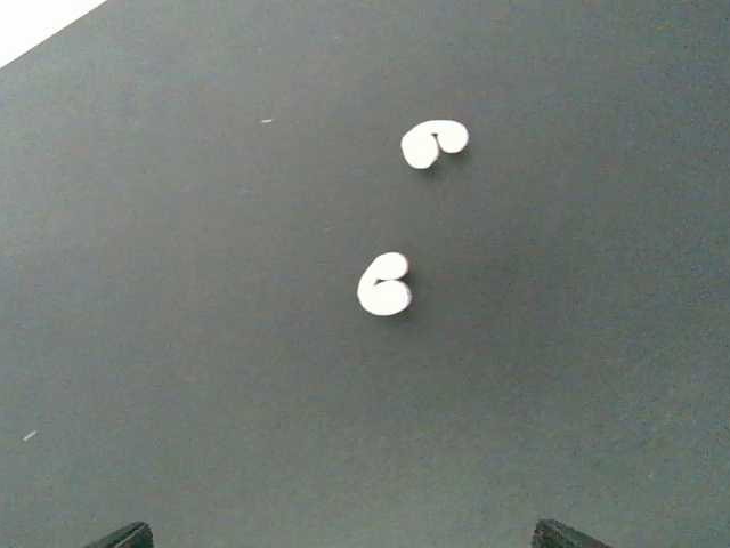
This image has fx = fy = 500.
Input: How much more distant from the viewpoint is point column 54, row 144 than point column 305, row 198?
Output: 9.7 cm.
Input: What is the depth value of point column 625, row 315?
Output: 19.7 cm.
Input: Report the point-to-point distance between point column 361, row 69 and point column 305, row 198.
Output: 8.5 cm.
